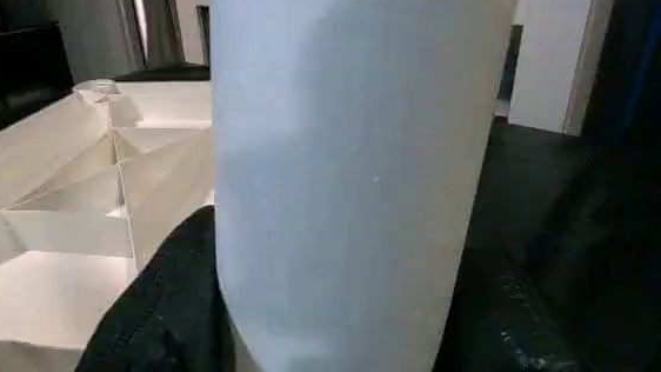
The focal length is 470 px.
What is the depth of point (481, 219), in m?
0.357
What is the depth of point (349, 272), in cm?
6.2
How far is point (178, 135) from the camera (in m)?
0.480
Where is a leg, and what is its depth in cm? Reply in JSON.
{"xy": [355, 137], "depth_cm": 5.5}
